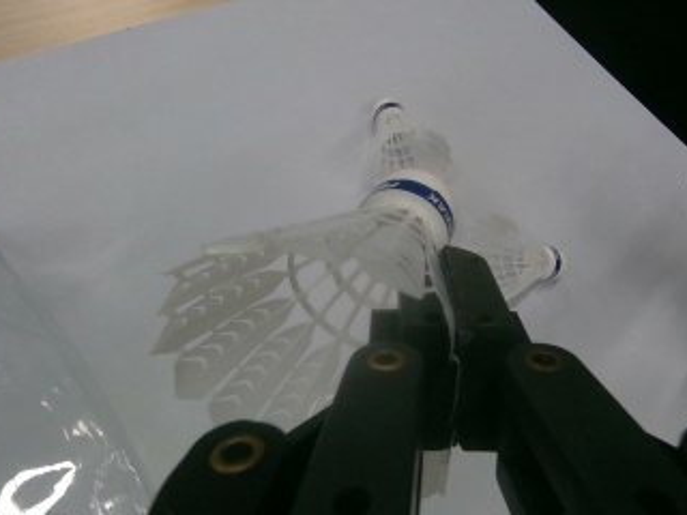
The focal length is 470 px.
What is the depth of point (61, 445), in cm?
23.5
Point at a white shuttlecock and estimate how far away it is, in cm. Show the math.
Position in the image: (524, 260)
Edge pixels: (485, 214), (538, 282)
Size in the image = √((538 - 485)² + (282 - 214)²) = 86 px
Actual size ≈ 6.4 cm
Depth = focal length × actual size / size in the image = 470 × 6.4 / 86 = 35.0 cm
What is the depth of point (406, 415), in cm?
6.0
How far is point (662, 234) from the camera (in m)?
0.423
